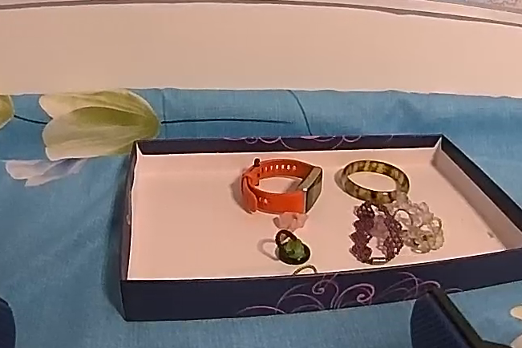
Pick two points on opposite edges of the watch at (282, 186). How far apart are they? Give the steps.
Physical size ≈ 6.3 cm
Edges: (240, 186), (321, 186)
Size in the image = 321 - 240 = 81 px
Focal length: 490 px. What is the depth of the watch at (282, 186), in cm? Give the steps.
Depth = focal length × physical size / size in the image = 490 × 6.3 / 81 = 38.1 cm
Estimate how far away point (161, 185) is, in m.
0.41
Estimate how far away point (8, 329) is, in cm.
10.3
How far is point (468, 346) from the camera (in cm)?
7.9
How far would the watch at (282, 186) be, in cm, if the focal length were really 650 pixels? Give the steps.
Depth = focal length × physical size / size in the image = 650 × 6.3 / 81 = 50.6 cm
